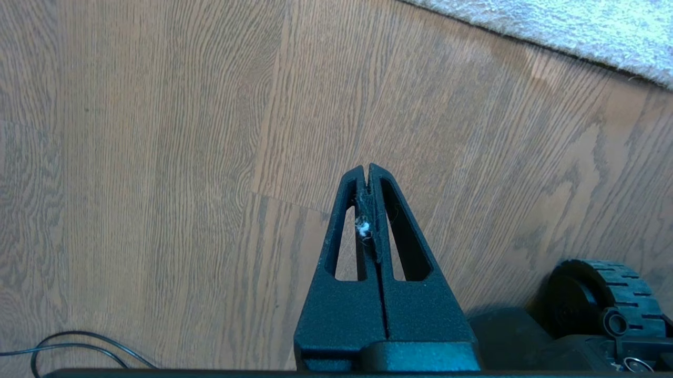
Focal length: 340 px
Question: Looking at this photo, is point (441, 19) or point (624, 186) farther from where the picture was taken?
Answer: point (624, 186)

Question: Looking at this photo, is point (115, 345) or point (564, 161) farther from where the picture was taken?
Answer: point (115, 345)

Question: Give the depth of point (151, 117) relative to the camera.
Answer: about 17.3 inches

Question: How far is point (660, 138) from me, looking through this camera?
Answer: about 16.5 inches

Question: the depth at point (34, 17)?
Answer: about 15.7 inches

Question: What is the true 3D distance from point (441, 19) to point (660, 138)?
Answer: about 12.5 inches

Question: Please determine how far apart point (151, 117) and point (34, 17) are.
Answer: about 6.5 inches

